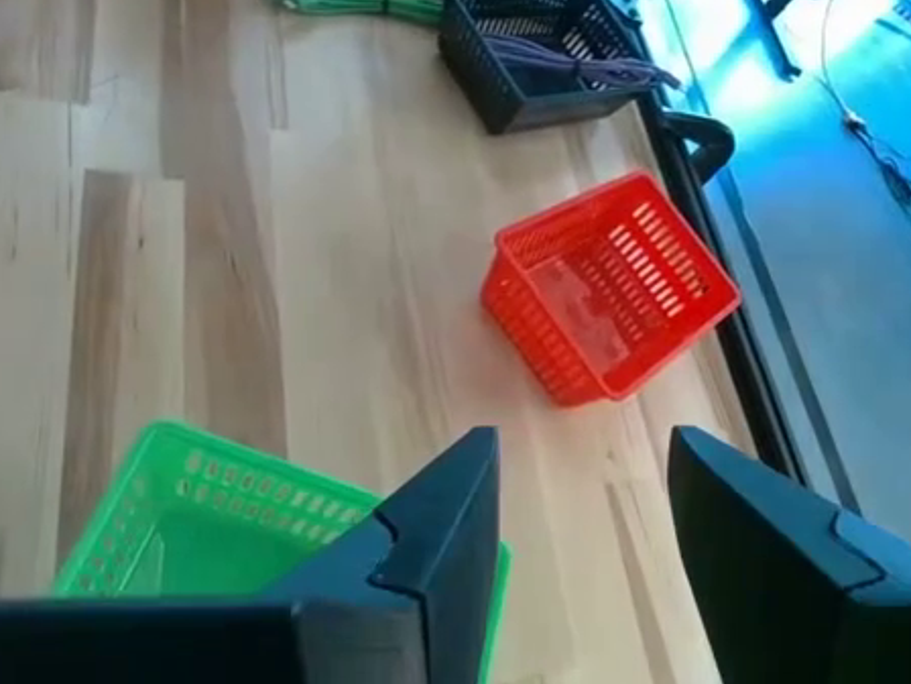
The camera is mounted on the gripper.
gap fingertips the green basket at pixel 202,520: 22.9 cm
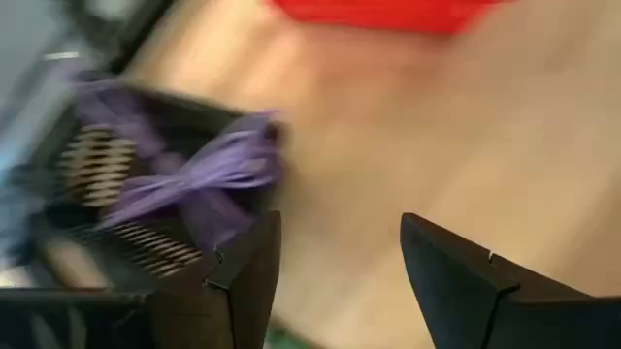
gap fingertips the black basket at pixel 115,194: 21.1 cm
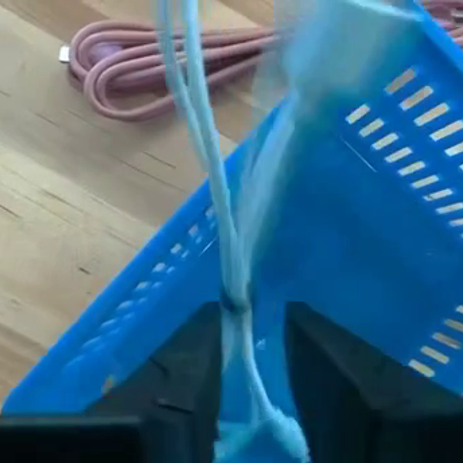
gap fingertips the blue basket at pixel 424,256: 9.4 cm
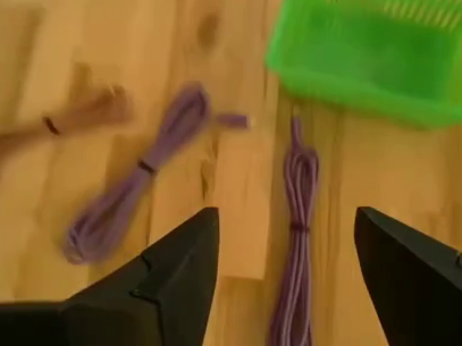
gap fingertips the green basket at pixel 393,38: 24.7 cm
